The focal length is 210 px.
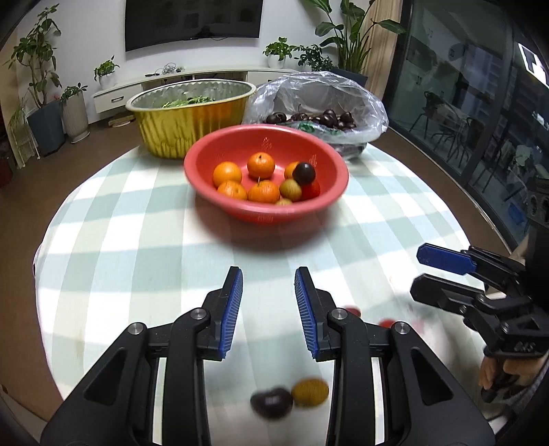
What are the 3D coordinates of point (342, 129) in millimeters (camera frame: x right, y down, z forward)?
(149, -181, 376)

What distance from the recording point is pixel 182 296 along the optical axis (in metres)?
0.17

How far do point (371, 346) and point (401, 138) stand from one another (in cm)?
280.5

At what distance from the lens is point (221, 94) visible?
416 millimetres

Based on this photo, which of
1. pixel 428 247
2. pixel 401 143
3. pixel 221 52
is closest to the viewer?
pixel 428 247

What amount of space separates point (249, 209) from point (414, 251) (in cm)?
22.8

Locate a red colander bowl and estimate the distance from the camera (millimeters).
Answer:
[266, 212], 180 millimeters

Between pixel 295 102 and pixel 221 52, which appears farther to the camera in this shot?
pixel 221 52

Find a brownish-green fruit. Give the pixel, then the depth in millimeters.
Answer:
(310,391), 110 millimeters

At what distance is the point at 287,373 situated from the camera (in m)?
0.14

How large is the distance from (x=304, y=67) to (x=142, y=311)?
2.39 metres

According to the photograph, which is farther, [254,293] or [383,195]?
[383,195]

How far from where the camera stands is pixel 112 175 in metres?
0.29

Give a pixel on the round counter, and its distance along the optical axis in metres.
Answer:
[120, 247], 0.199 metres

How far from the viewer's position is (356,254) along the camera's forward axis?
0.743 ft

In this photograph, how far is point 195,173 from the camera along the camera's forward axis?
0.692 ft

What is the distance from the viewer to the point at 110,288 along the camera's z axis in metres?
0.16

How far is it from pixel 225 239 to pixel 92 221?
0.20 metres

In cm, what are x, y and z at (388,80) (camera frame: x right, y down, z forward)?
(156.0, -180.7, 197.2)

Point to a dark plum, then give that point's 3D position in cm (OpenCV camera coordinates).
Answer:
[270,401], at (0.2, 12.3, 10.4)

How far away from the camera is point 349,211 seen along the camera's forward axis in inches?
10.89
